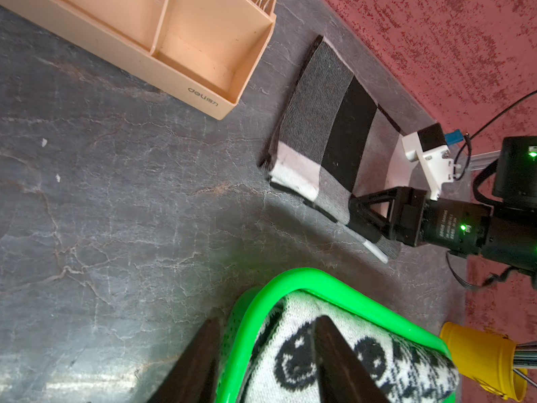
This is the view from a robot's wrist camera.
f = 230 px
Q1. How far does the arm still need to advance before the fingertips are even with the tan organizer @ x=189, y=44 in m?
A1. 0.232 meters

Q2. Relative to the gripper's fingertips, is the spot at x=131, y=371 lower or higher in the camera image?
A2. lower

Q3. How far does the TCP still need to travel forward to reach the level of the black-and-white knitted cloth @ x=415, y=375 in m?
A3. 0.093 meters

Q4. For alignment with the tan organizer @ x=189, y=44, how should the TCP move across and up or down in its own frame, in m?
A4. left 0.085 meters, then up 0.117 meters

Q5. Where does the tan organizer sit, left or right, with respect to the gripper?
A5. left

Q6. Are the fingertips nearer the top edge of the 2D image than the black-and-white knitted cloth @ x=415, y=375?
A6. yes

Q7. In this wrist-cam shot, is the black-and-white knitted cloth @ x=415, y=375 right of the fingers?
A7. yes

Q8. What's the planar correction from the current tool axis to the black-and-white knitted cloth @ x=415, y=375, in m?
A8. right 0.180 meters, then down 0.217 meters

